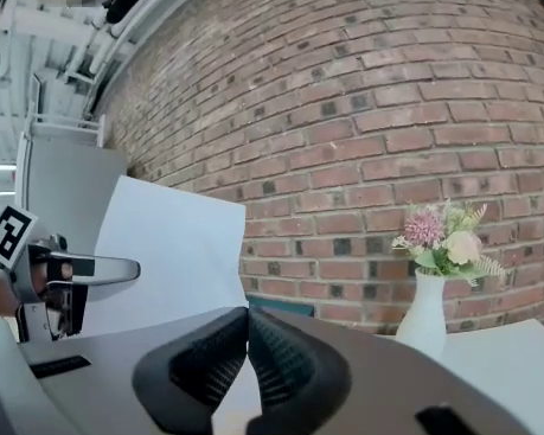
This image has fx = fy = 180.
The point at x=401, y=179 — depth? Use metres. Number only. 0.384
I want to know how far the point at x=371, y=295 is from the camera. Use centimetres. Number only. 42.2
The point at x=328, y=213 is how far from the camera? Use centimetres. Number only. 46.2
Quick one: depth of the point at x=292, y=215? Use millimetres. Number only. 502
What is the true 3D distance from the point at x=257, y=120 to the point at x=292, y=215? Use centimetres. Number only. 31.8
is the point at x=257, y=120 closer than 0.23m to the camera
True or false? false
